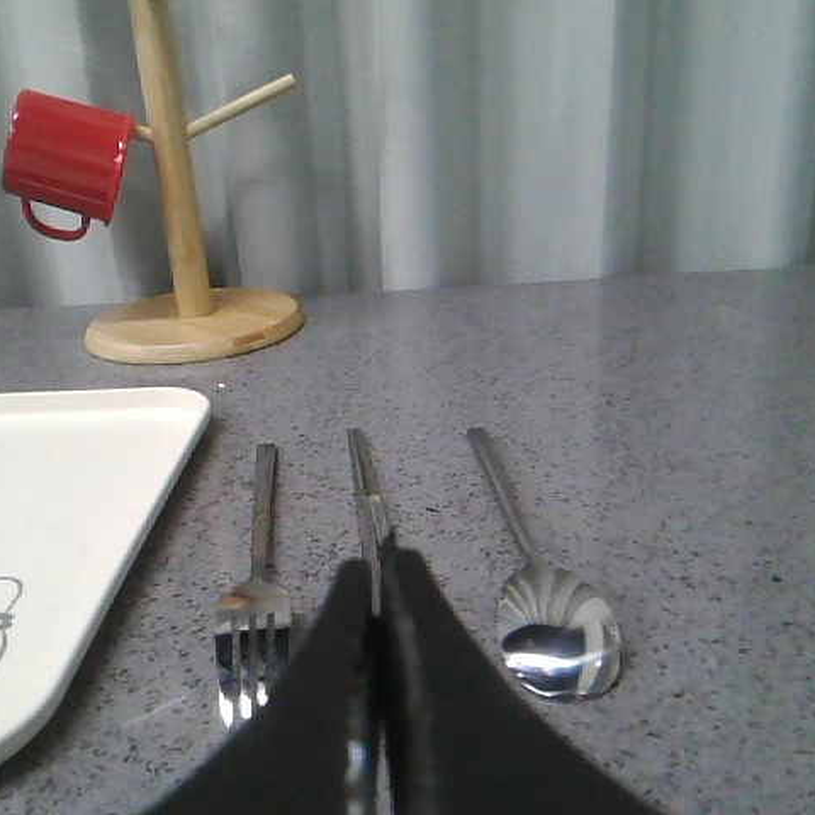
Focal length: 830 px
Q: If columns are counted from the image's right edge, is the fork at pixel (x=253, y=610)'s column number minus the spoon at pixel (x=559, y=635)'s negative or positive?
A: Positive
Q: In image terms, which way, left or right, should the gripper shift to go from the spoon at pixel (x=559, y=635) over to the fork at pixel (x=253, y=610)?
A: Left
